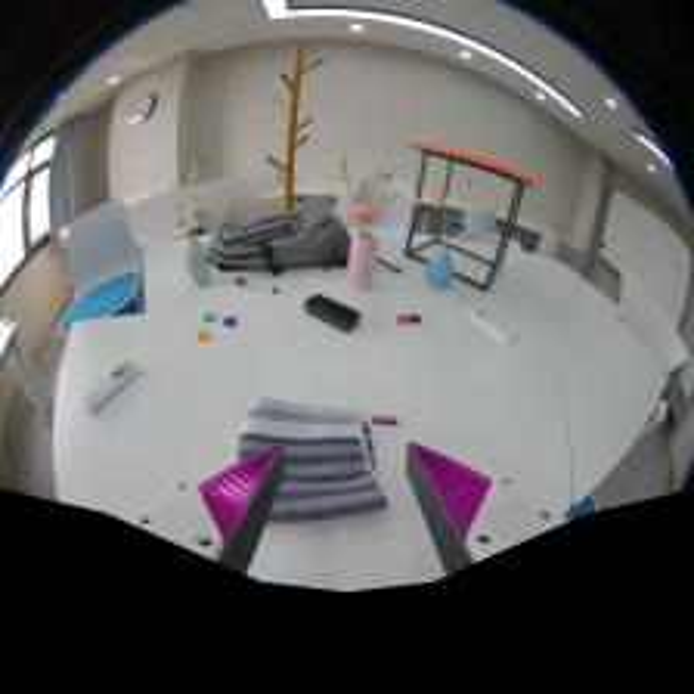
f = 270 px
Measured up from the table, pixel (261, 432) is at two centimetres.
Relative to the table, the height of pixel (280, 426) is two centimetres.
